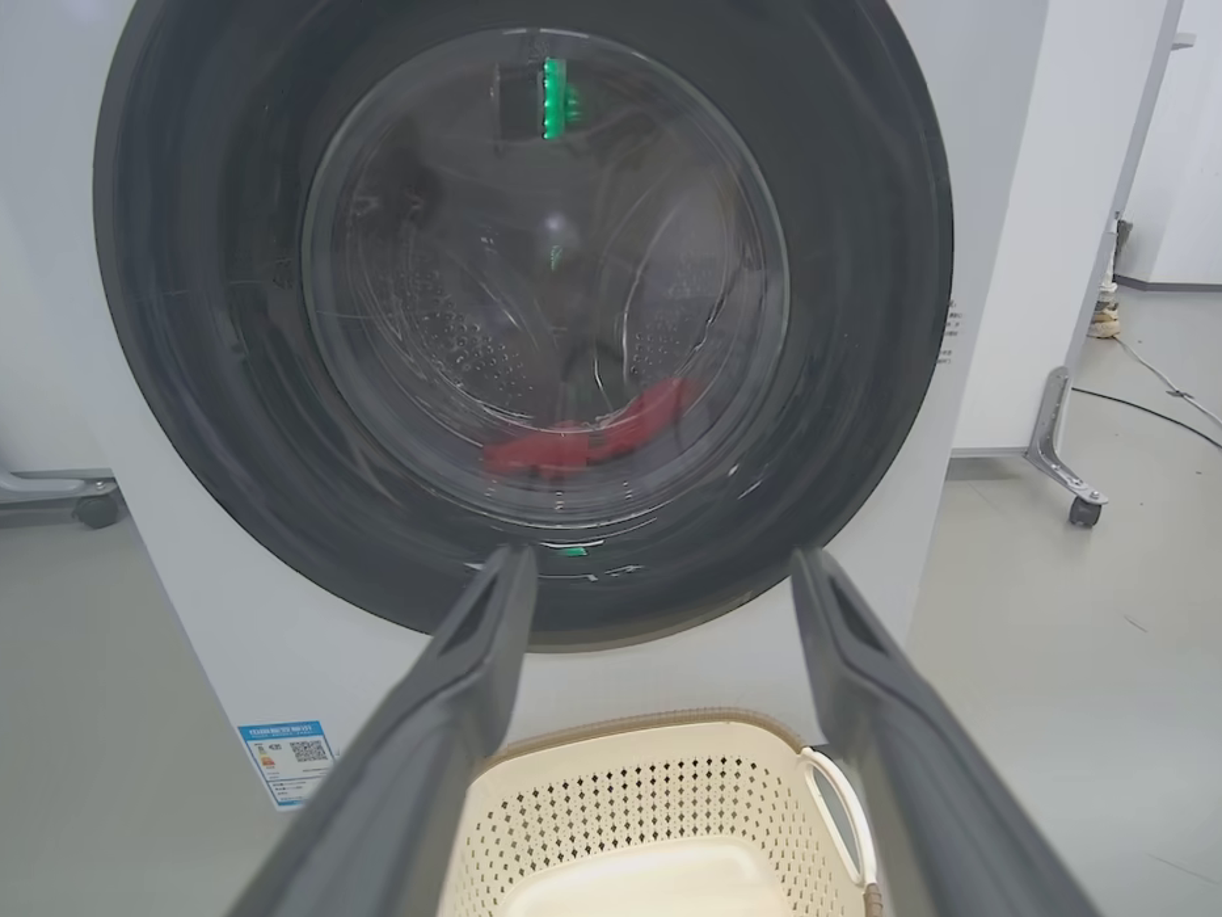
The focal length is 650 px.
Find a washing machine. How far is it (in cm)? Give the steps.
Position in the image: (492, 260)
Opposite edges: (85, 404), (955, 395)
Size in the image = sqrt((955 - 85)^2 + (404 - 395)^2) = 870 px
Real size ≈ 54.7 cm
Depth = focal length * real size / size in the image = 650 * 54.7 / 870 = 40.9 cm
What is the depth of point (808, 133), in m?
0.350
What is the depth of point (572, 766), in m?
0.488
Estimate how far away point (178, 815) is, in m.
0.549
